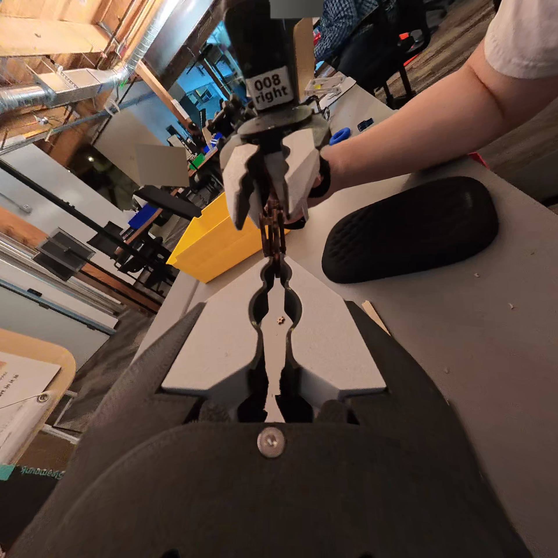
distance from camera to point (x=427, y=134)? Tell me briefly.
28.5 cm, roughly.
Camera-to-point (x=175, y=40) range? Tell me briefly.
Depth: 477.4 cm.
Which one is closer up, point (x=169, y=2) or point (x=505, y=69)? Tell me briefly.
Point (x=505, y=69), it seems.
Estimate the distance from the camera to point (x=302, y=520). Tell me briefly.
Somewhere near 4.0 cm.
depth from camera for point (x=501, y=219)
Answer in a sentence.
It's 22.1 cm away.
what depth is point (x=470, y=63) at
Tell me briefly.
Estimated at 27.4 cm.
